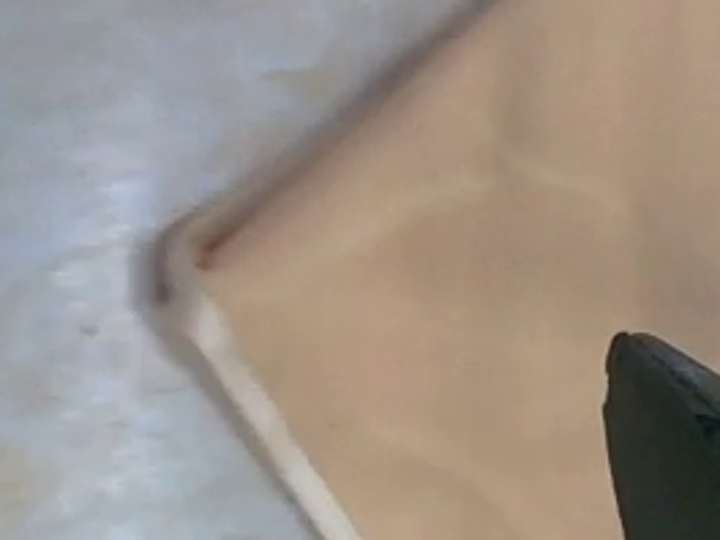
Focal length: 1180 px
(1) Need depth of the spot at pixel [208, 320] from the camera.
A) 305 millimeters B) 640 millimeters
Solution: A
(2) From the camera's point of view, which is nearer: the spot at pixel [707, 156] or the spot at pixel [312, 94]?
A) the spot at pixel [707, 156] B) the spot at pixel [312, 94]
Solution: B
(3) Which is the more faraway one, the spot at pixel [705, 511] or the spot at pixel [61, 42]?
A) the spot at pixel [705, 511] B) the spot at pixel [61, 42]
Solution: B
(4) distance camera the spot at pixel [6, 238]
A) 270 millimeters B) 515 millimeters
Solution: A
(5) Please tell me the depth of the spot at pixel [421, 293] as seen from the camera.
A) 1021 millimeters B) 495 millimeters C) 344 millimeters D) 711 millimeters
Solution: C
